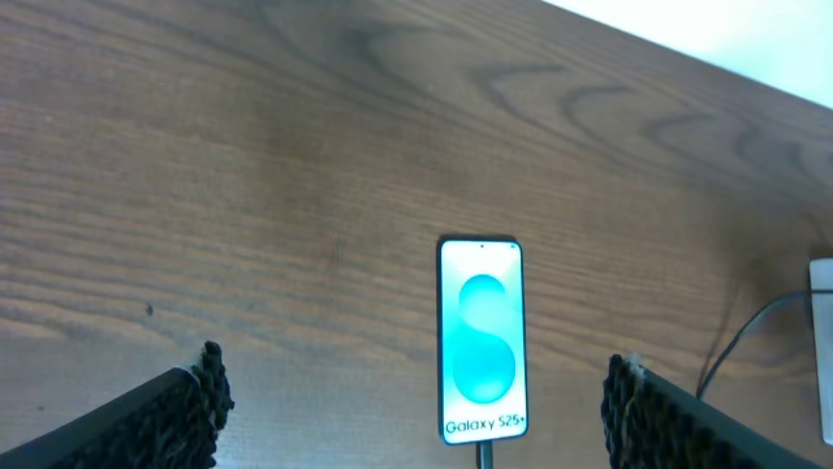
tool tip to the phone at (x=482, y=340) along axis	19 cm
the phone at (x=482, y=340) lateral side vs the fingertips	Right
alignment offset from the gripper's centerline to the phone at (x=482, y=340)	Right 5 cm; down 15 cm
